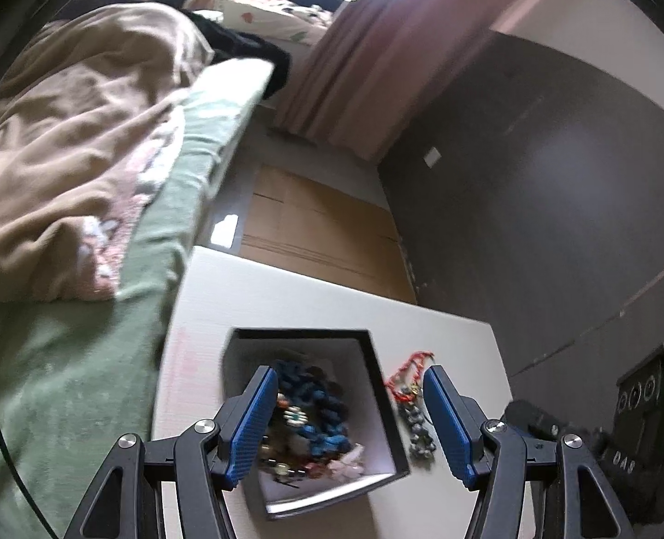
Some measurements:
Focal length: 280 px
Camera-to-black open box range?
187 millimetres
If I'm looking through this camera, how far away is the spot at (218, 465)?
60 millimetres
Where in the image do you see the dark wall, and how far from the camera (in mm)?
(554, 207), 631 millimetres
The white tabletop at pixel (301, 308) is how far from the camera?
267 millimetres
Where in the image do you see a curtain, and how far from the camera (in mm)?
(370, 68), 1153 millimetres
